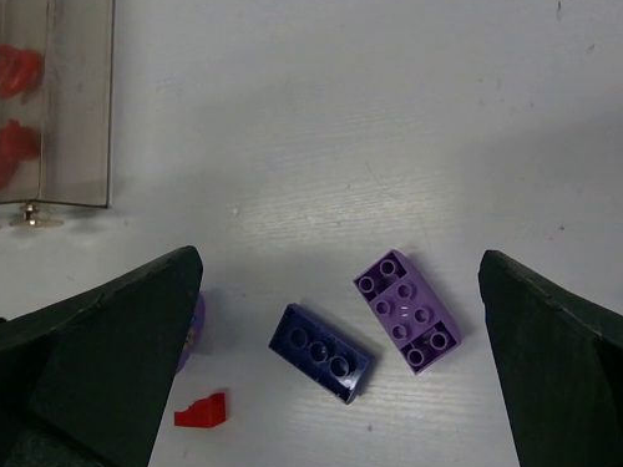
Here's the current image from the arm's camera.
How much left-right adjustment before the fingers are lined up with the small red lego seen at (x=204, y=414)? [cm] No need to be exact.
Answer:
left: 10 cm
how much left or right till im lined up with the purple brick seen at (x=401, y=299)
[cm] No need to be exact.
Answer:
right: 3 cm
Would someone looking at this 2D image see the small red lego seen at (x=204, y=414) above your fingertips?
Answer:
no
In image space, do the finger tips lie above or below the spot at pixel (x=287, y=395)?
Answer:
above
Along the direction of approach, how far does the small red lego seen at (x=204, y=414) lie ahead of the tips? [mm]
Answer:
18 mm
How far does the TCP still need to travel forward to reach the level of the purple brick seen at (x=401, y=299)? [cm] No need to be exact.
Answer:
5 cm
